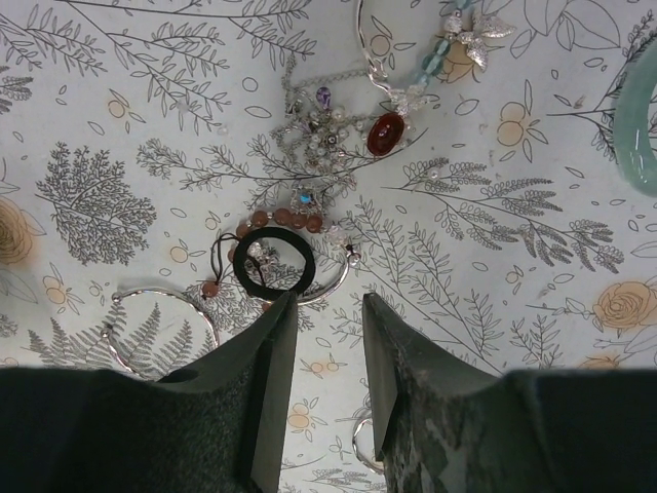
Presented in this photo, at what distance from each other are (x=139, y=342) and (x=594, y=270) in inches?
9.47

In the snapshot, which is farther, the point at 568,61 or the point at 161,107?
the point at 161,107

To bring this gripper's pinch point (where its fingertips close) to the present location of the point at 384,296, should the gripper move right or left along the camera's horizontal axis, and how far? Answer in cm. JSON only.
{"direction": "right", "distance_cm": 2.7}

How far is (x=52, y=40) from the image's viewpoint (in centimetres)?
16.7

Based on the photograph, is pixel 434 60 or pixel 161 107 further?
pixel 161 107

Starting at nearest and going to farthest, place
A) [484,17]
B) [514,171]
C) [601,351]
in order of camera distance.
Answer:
[484,17] → [514,171] → [601,351]

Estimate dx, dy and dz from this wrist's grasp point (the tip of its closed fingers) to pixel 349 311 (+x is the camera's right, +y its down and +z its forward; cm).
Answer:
(1.0, 1.2, 5.7)

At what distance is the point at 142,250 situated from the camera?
20.4cm

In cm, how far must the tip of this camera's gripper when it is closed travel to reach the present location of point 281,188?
6.2

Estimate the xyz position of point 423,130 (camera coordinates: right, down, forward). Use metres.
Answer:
(0.038, -0.050, 0.168)

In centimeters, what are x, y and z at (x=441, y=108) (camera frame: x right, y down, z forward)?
(4.5, -5.8, 16.4)

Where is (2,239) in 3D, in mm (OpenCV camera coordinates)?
(-173, -6, 209)

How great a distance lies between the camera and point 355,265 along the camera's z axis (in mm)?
194

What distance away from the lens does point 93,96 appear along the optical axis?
17.5 cm

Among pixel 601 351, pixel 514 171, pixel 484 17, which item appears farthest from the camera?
pixel 601 351

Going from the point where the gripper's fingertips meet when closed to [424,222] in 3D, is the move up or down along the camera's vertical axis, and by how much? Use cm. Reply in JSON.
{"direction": "up", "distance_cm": 3.2}

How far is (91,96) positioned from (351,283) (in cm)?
14.5

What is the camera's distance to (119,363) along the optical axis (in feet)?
0.773

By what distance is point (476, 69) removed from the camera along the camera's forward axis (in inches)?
6.17

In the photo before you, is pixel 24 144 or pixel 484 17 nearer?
pixel 484 17

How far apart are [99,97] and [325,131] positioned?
0.334 ft

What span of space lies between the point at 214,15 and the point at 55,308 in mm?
179

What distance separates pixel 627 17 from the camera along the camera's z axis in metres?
0.145

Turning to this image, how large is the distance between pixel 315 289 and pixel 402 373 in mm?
127

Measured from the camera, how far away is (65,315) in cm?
22.6

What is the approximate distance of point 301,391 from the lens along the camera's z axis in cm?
23.1

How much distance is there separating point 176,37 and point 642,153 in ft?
0.641
